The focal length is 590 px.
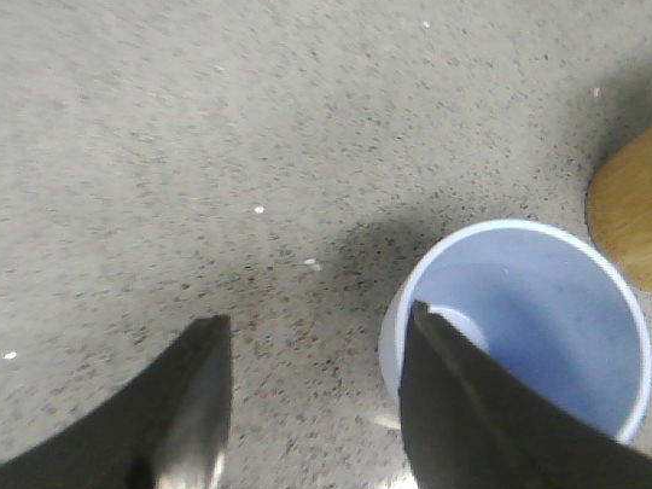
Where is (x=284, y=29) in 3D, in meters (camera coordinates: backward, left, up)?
(-0.317, 0.023, 0.117)

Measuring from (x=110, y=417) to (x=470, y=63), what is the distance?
0.945 ft

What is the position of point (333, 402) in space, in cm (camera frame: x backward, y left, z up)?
(-27.6, -0.4, -7.2)

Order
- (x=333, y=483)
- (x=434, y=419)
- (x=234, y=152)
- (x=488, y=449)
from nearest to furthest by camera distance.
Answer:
1. (x=488, y=449)
2. (x=434, y=419)
3. (x=333, y=483)
4. (x=234, y=152)

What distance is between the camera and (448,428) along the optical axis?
96mm

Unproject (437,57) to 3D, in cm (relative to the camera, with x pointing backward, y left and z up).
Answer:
(-31.9, -6.1, 10.2)

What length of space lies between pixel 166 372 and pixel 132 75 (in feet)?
0.821

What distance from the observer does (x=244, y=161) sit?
299 mm

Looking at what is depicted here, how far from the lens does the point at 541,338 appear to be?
9.19 inches

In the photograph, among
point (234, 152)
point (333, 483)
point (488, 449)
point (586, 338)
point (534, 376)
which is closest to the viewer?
point (488, 449)

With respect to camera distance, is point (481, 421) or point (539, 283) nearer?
point (481, 421)

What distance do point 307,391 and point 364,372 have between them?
2.8 cm

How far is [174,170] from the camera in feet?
0.970

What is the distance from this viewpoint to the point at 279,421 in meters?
0.273

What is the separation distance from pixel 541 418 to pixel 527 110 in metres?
0.264

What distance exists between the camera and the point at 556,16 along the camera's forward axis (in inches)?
12.91

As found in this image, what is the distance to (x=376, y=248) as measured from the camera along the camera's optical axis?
0.293m

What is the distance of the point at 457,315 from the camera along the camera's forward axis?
10.94 inches

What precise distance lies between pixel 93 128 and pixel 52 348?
0.109 metres

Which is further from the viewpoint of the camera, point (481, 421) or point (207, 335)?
point (207, 335)

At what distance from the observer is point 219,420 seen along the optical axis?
0.106m

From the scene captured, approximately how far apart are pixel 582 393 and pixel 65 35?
29.3 centimetres

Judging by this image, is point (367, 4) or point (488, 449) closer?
point (488, 449)
